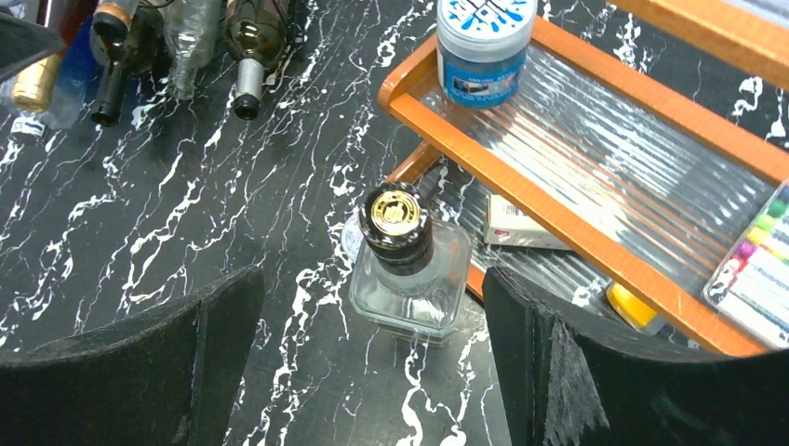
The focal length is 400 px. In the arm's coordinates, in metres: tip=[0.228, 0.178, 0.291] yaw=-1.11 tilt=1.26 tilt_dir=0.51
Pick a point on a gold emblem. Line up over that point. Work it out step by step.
Gold emblem: pixel (395, 208)
Spot straight below the gripper: (399, 311)
Offset right in the picture: about 0.009 m
Offset up in the picture: about 0.026 m
Picture right, in the arm's axes = (cos(yaw), sin(yaw)) = (cos(-1.11), sin(-1.11)) = (0.445, -0.896)
Picture up, in the arm's axes = (-sin(yaw), cos(yaw)) = (0.896, 0.445)
Move = offset right * picture right + offset up * picture up = 0.009 * (0.445, -0.896) + 0.026 * (0.896, 0.445) = (0.027, 0.004) m
New position = tip + move = (0.228, 0.178) + (0.027, 0.004) = (0.255, 0.182) m
Distance to move = sqrt(0.027^2 + 0.004^2) = 0.027 m
Already lined up (within 0.02 m)? 0.027 >= 0.02, so no
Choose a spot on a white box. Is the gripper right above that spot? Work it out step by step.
White box: pixel (511, 229)
Spot straight below the gripper: (399, 311)
Offset right in the picture: about 0.087 m
Offset up in the picture: about 0.092 m
Picture right, in the arm's axes = (cos(yaw), sin(yaw)) = (cos(-1.11), sin(-1.11)) = (0.445, -0.896)
Picture up, in the arm's axes = (-sin(yaw), cos(yaw)) = (0.896, 0.445)
Move = offset right * picture right + offset up * picture up = 0.087 * (0.445, -0.896) + 0.092 * (0.896, 0.445) = (0.121, -0.037) m
New position = tip + move = (0.228, 0.178) + (0.121, -0.037) = (0.349, 0.141) m
Distance to move = sqrt(0.121^2 + (-0.037)^2) = 0.127 m
Lined up (within 0.02 m)? 0.127 >= 0.02, so no
